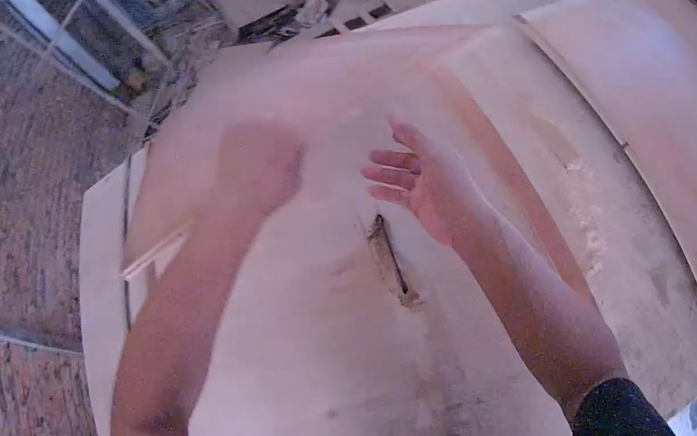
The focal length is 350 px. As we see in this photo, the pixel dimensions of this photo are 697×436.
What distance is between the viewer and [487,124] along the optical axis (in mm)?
697

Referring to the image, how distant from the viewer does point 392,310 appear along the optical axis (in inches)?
24.01

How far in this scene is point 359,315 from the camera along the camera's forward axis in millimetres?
622

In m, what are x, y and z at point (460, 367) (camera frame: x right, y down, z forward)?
(0.188, 0.256, 0.538)

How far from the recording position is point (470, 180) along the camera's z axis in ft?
1.089

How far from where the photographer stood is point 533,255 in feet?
1.000

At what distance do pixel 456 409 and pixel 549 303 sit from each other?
0.330m

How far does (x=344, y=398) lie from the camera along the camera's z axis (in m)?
0.579

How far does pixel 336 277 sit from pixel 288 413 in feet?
0.953

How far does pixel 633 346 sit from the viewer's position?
0.438 meters

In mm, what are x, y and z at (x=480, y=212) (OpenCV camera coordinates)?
(128, -5, 325)

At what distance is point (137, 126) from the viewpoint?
2278 millimetres

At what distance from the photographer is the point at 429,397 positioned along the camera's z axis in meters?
0.537

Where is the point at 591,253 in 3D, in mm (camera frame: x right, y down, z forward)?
(445, 71, 533)
